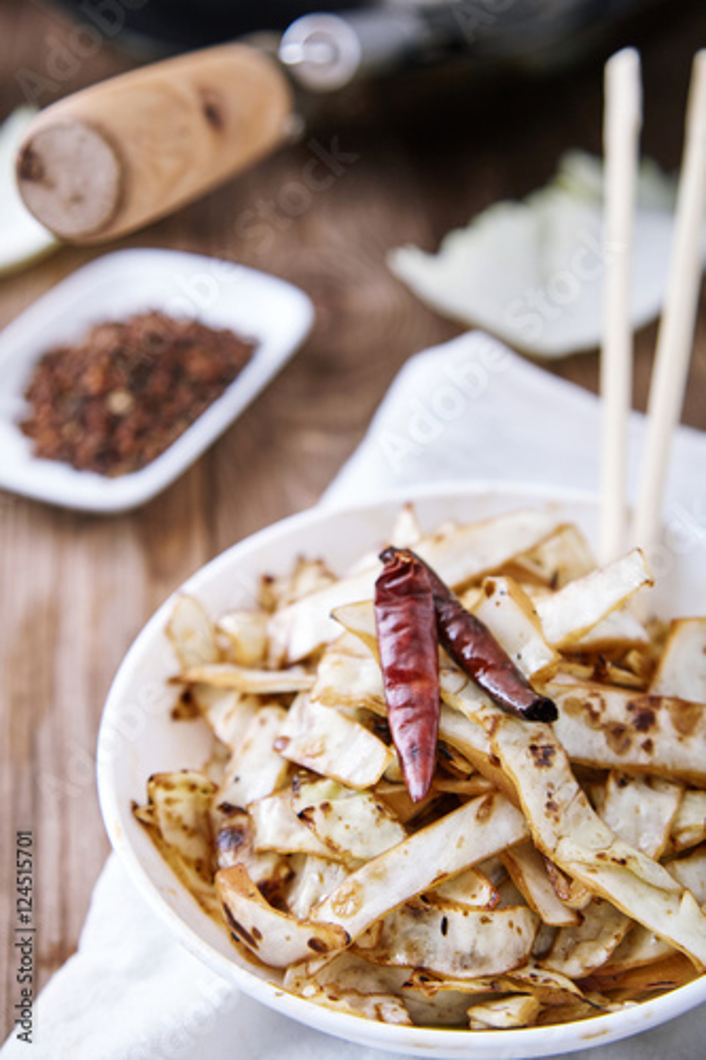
The dried red chili pepper at pixel x=410, y=666 width? Give it in centimetres. Roughly is fine.
Answer:
The dried red chili pepper at pixel x=410, y=666: about 1 cm.
What is the distance between the camera and the wooden chopstick at pixel x=620, y=291? Give it in centimetres. Roughly is fine.
Answer:
That's 43 cm.
From this vantage point, how far off is the dried red chili pepper at pixel x=410, y=666? Give it in centimetres. Roughly is fine.
Answer:
It's roughly 36 cm from the lens.
